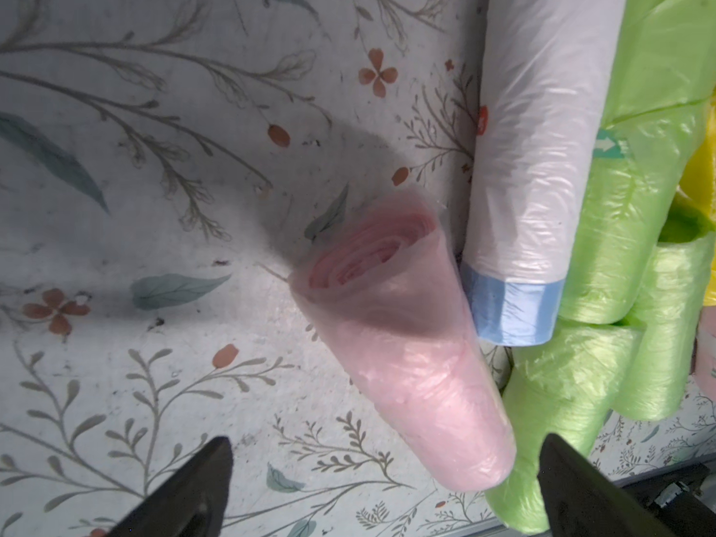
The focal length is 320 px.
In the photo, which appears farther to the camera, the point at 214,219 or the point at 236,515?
the point at 236,515

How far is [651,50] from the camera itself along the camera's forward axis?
0.369ft

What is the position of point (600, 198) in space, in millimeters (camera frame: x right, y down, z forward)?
(101, -27, 128)

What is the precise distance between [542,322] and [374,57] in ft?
0.38

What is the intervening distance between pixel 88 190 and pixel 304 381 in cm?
10.5

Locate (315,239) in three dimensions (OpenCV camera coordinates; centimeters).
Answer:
(-1.7, -1.1, 13.3)

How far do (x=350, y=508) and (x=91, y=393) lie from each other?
0.492 feet

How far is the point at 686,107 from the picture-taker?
11.3 cm

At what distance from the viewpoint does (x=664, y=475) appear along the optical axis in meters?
0.37

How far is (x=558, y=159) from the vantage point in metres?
0.10

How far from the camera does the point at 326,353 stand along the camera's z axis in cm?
15.4

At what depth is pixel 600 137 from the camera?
125mm

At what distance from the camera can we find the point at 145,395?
0.438 ft

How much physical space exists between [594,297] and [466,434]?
8.1cm

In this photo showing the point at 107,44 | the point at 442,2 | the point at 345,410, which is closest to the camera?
the point at 107,44

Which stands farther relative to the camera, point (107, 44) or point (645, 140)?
point (645, 140)

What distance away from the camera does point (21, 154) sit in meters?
0.10

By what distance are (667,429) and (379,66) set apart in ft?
1.49

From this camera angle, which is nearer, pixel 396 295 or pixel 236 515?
pixel 396 295

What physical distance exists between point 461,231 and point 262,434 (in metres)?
0.13

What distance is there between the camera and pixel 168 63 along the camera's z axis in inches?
3.97

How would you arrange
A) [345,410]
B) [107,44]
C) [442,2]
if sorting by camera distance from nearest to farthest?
[107,44] → [442,2] → [345,410]

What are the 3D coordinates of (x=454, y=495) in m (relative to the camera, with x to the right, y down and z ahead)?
(0.071, 0.156, 0.232)
